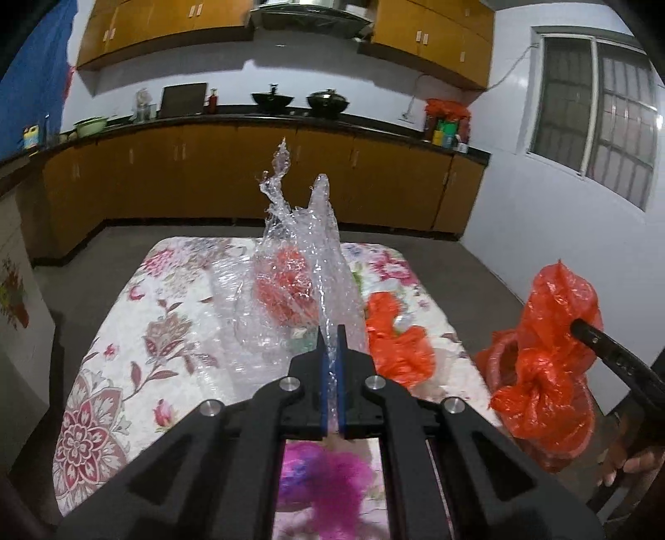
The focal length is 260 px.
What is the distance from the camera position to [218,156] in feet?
4.554

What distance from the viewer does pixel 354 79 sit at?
5.538 feet

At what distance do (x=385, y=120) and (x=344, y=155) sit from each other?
79.3 centimetres

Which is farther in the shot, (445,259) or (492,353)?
(445,259)

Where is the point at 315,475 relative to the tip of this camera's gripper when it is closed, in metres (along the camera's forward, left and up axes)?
(0.017, 0.012, -0.121)

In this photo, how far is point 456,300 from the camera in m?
1.343

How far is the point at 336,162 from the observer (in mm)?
1564

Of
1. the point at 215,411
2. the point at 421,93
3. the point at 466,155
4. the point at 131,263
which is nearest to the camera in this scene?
the point at 215,411

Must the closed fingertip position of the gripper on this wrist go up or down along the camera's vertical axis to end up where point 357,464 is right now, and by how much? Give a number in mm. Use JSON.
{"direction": "down", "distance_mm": 125}

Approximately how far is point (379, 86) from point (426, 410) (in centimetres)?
236.9

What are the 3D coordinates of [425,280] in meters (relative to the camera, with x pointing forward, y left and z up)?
(1.479, -0.573, -0.058)

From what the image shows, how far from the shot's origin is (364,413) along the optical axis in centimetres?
6.8

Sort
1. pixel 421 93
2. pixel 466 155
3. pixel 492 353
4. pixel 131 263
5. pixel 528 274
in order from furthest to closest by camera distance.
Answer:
1. pixel 421 93
2. pixel 466 155
3. pixel 528 274
4. pixel 131 263
5. pixel 492 353

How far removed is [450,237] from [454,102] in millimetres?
1300

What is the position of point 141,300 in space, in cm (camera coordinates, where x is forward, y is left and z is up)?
(32.0, 29.8, -4.7)

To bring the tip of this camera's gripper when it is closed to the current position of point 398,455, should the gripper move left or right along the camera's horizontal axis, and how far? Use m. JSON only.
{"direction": "right", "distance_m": 0.017}

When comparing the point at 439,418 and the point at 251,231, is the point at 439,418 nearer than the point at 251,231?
Yes

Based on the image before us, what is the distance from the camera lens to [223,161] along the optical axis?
141.3 cm

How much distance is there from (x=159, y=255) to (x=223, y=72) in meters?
1.946

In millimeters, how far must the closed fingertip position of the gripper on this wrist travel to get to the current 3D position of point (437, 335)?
293

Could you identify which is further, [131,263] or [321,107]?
[321,107]

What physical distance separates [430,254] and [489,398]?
5.365 ft

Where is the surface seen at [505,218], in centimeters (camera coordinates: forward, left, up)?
(157.7, -131.9, 39.9)

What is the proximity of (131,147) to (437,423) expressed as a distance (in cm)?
198.0

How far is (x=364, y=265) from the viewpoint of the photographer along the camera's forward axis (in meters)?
0.505

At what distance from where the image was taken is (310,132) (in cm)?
142.5

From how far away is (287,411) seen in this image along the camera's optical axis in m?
0.068
